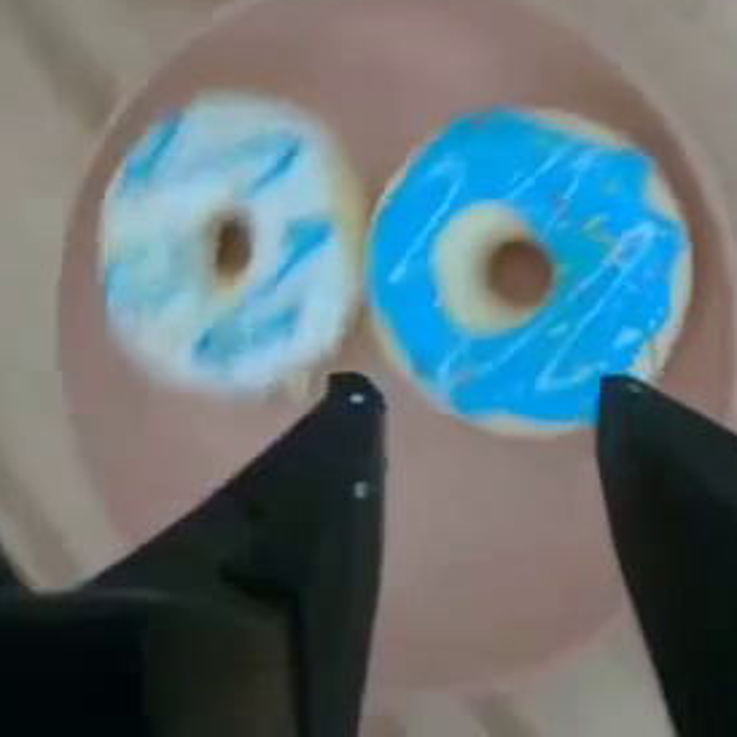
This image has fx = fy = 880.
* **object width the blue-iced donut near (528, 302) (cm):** 7.7
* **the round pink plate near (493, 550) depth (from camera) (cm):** 23.4
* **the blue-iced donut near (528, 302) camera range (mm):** 210
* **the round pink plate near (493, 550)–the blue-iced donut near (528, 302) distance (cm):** 7.2
